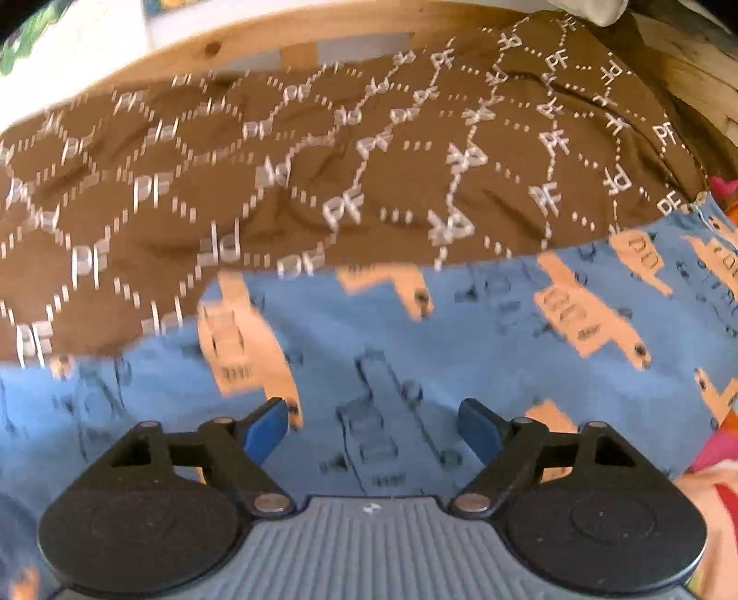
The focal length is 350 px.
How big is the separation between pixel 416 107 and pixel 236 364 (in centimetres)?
31.1

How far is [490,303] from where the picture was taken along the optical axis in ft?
0.662

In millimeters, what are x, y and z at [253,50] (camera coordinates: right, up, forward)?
(-152, 343, 313)

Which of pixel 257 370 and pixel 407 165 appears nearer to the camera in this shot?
pixel 257 370

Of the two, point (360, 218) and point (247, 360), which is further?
point (360, 218)

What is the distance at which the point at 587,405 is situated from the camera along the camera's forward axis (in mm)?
150

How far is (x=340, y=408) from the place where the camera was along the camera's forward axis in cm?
16.1

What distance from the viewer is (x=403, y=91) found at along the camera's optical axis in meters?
0.340

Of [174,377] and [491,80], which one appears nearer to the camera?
[174,377]

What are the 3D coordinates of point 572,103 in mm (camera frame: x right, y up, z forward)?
(215, 235, 267)

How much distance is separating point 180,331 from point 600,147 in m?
0.389

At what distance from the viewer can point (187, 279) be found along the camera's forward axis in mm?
215

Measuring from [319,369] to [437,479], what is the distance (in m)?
0.079

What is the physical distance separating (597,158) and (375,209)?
22.9 centimetres

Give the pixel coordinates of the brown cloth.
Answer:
(323, 176)

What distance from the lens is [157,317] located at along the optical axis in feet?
0.651

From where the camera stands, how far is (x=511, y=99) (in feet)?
0.977

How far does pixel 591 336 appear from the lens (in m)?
0.177
